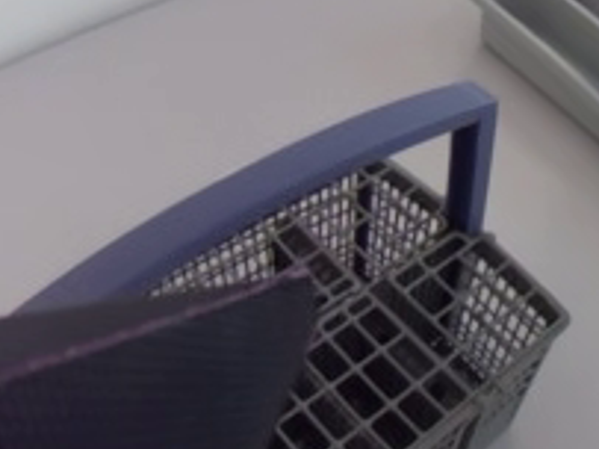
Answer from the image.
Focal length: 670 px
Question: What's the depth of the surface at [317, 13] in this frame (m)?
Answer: 0.670 m.

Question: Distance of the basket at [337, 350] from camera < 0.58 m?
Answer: Yes.

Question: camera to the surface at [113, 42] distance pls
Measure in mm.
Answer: 638 mm.

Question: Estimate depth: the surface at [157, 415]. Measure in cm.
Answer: 7.3 cm.

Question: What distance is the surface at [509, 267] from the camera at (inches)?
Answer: 12.1 in.

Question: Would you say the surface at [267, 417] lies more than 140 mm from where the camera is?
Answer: No.

